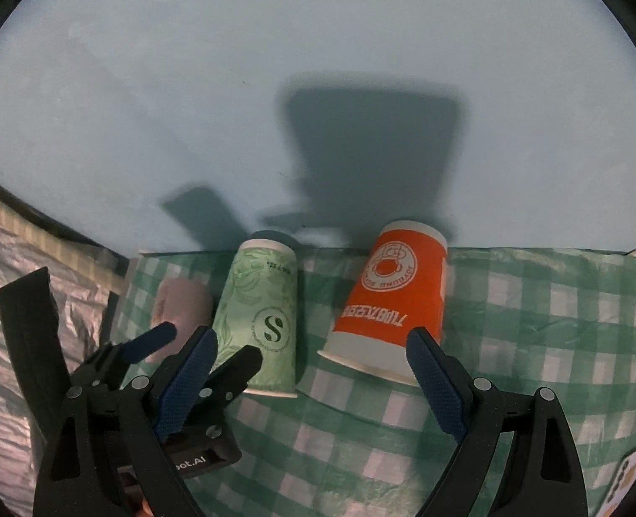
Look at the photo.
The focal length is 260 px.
The distance from the camera to the orange paper cup at (x=389, y=303) is 14 cm.
The surface at (x=387, y=142) appears at a camera distance of 12 cm.
Checking the surface at (x=333, y=301) against the surface at (x=123, y=229), the farther from the camera turns out to be the surface at (x=123, y=229).
Going straight from the surface at (x=387, y=142) to the orange paper cup at (x=389, y=303) covers 9 cm.
